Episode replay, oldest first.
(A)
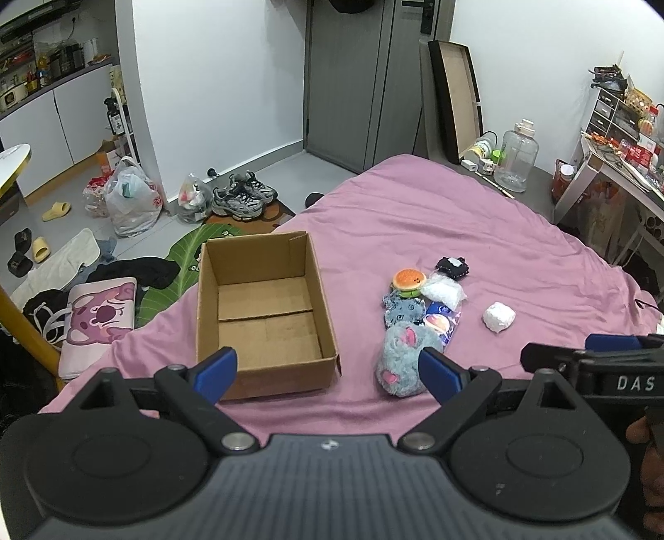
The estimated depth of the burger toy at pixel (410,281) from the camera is eighteen inches.
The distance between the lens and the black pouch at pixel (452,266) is twenty inches.
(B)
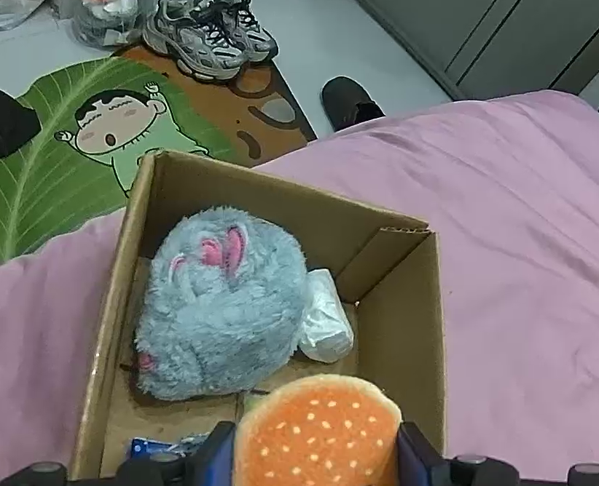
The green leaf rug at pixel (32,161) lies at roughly thirty-four inches from the camera.
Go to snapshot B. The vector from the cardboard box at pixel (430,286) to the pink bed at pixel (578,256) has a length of ten inches.
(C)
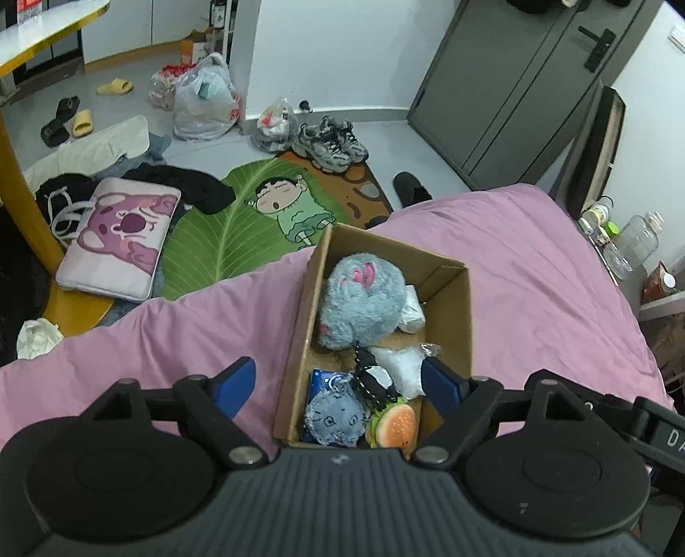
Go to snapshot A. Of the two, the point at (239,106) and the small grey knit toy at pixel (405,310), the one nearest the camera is the small grey knit toy at pixel (405,310).
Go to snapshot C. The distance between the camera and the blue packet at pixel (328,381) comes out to eleven inches.
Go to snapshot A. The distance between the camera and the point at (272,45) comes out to forty-six inches.
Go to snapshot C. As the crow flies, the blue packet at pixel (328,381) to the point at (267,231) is twenty-nine inches.
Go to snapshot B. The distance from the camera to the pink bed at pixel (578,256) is eighteen inches.
